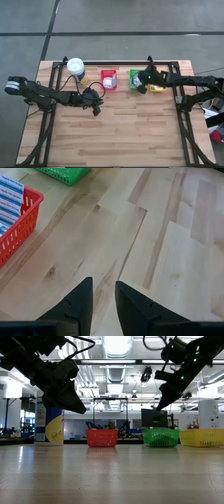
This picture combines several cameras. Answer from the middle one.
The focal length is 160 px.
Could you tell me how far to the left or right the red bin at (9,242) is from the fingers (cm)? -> 10.2cm left.
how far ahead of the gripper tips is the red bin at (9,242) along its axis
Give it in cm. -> Approximately 8.4cm.
